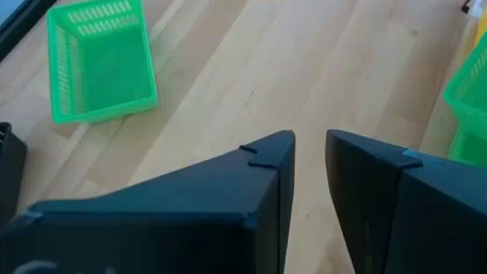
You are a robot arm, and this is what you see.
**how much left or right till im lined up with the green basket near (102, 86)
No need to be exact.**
Should be 23 cm to the left.

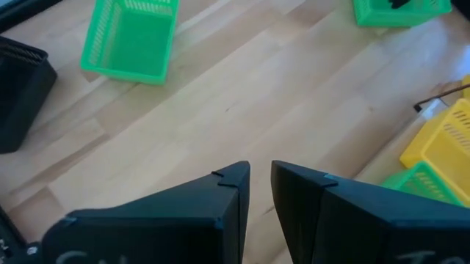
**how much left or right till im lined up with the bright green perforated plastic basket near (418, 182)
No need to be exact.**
Should be 23 cm to the right.

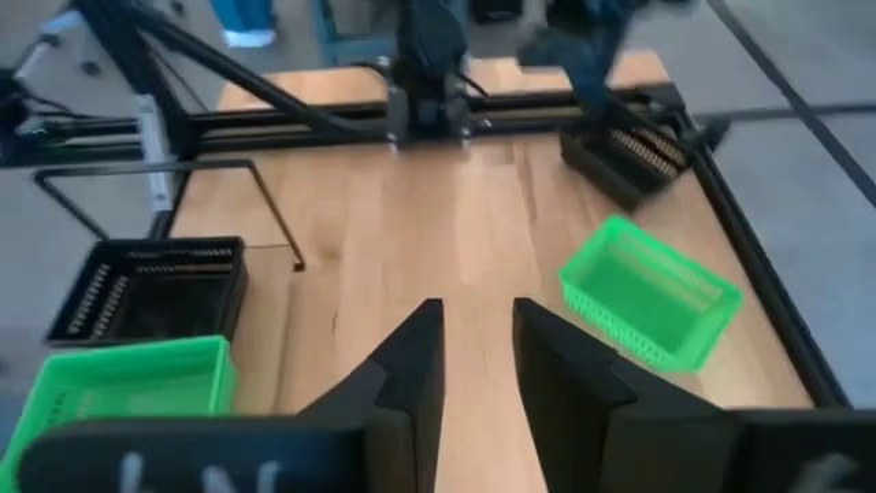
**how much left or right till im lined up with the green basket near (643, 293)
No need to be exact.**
Should be 22 cm to the right.

